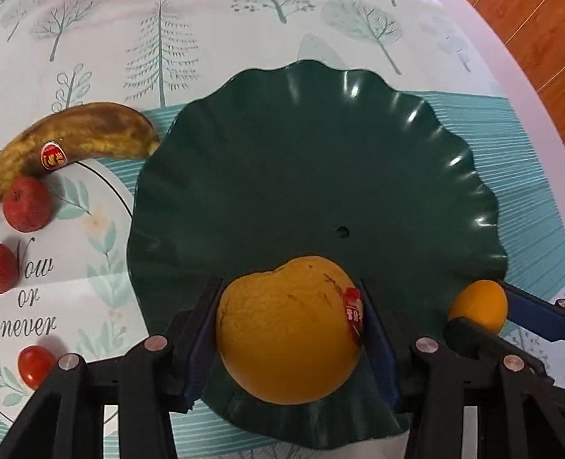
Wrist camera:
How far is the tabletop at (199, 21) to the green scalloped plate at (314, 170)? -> Around 18.3 cm
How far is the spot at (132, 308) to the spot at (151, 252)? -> Around 4.1 cm
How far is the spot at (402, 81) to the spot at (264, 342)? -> Around 25.8 cm
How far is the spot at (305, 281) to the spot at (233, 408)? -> Around 8.6 cm
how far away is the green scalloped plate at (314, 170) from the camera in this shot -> Around 19.0 cm
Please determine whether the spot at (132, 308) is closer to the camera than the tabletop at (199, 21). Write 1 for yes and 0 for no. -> 1
